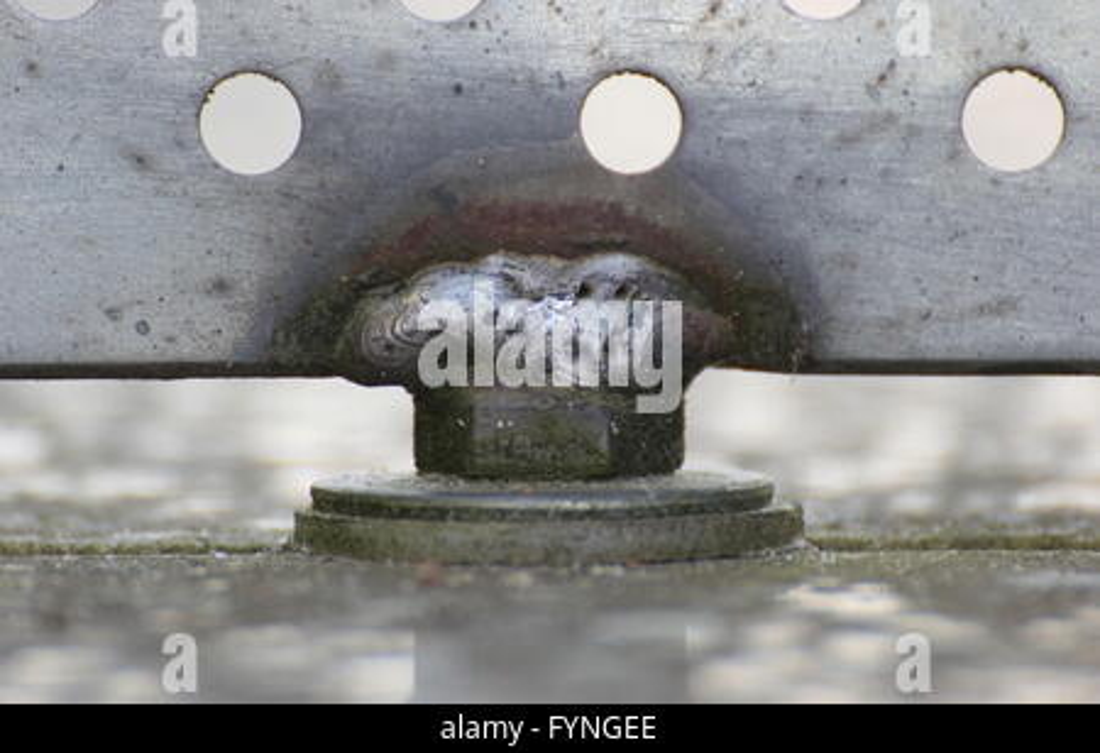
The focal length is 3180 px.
Can you estimate how far the metal washer at column 548, row 521 is from the hexagonal nut at column 543, row 436?
Answer: Approximately 0.8 cm.
Straight-line distance, the point at column 869, row 262 to the point at column 656, row 287?
Answer: I get 1.8 cm.
What's the camera's distance to the metal washer at column 548, row 521?
Answer: 22.5 cm.
How far apart, point to point, are the point at column 521, row 529 and the point at column 47, row 250?
Answer: My estimate is 4.4 cm.
Distance of the hexagonal nut at column 543, row 436 from the lens?
Answer: I'd estimate 23.0 cm.
Depth reading at the point at column 656, row 287?
Answer: Somewhere near 23.4 cm.
Give the depth of the point at column 521, row 529 relative to the camera.
Answer: 22.4 cm.
